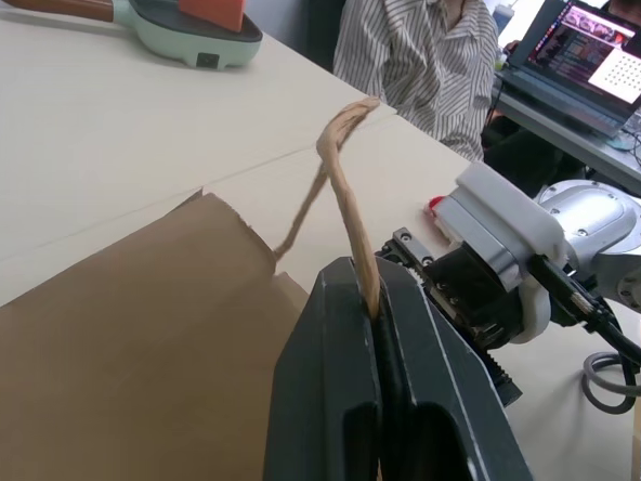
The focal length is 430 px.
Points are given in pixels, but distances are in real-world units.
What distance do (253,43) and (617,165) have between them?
958mm

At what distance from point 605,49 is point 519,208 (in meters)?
1.366

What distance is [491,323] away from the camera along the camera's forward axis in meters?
0.202

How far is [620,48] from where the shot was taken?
1182 mm

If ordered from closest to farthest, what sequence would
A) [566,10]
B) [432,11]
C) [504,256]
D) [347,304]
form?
[347,304] < [504,256] < [432,11] < [566,10]

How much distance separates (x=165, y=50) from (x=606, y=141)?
3.716ft

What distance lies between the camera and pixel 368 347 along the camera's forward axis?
0.063m

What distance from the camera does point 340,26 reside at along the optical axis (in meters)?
0.965

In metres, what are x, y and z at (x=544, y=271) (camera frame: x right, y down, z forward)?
(0.091, 0.013, 0.175)

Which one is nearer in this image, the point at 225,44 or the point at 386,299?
the point at 386,299

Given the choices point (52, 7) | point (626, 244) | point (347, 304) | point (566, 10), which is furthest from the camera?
point (566, 10)

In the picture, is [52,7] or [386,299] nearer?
[386,299]

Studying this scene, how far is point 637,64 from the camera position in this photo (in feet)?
3.815

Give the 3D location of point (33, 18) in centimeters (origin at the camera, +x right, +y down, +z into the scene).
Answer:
(-36.2, -27.9, 51.6)

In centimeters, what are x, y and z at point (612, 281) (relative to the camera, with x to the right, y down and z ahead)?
(16.2, 2.3, 23.9)

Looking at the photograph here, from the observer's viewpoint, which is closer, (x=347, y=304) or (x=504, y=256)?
(x=347, y=304)

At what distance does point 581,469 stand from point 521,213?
0.229m

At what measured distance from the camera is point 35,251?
27.6 centimetres

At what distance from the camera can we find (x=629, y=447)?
319 mm

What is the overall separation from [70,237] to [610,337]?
322 millimetres

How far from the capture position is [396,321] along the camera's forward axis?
6.6 cm

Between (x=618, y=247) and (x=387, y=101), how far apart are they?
0.850 meters

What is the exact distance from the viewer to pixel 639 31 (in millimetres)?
1151
